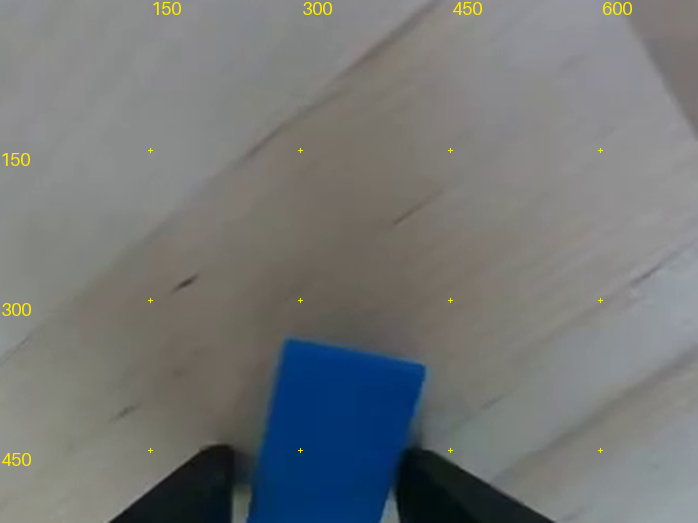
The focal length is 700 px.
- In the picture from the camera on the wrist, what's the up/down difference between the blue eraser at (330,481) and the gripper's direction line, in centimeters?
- 0.7 cm up
